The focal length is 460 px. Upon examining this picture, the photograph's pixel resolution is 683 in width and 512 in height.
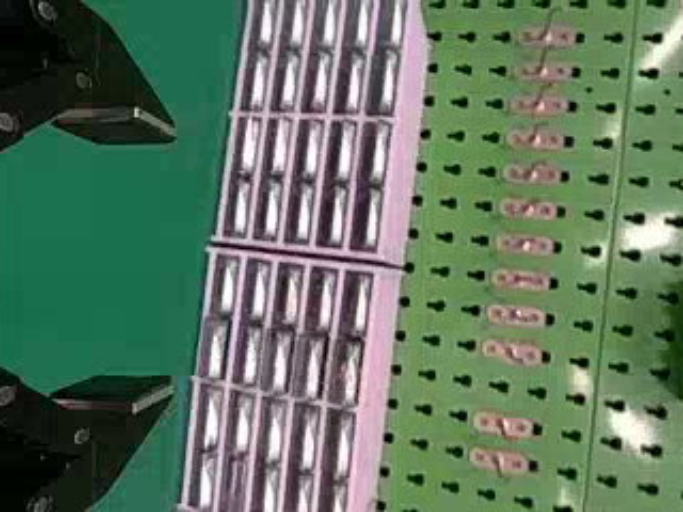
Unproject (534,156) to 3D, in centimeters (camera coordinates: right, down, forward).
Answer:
(27.0, -13.9, 62.6)

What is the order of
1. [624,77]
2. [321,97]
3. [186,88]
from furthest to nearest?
[624,77] > [321,97] > [186,88]

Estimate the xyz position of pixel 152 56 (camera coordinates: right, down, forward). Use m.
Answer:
(-0.187, -0.199, 0.472)

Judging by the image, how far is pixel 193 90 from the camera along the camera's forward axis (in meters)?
0.53

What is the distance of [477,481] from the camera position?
617 mm

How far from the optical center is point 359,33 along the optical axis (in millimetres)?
548

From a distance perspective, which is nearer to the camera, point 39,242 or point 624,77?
point 39,242

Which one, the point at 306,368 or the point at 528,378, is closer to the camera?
the point at 306,368

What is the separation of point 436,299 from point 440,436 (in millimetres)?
192

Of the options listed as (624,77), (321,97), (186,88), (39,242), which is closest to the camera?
(39,242)

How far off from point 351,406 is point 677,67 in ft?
2.00

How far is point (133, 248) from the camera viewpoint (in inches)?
18.89

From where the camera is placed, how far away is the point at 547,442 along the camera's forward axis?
0.59 metres

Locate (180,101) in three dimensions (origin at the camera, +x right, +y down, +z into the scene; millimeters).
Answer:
(-175, -169, 517)

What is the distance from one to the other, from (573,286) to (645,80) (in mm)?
296

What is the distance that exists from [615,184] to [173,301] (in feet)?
1.91

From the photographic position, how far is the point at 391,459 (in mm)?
655

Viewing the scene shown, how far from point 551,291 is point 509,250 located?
79 millimetres

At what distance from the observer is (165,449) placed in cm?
55.6

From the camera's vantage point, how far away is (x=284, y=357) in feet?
1.77

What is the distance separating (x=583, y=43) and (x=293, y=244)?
19.18 inches

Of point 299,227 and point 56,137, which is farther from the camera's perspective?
point 299,227

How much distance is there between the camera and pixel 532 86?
2.078 ft
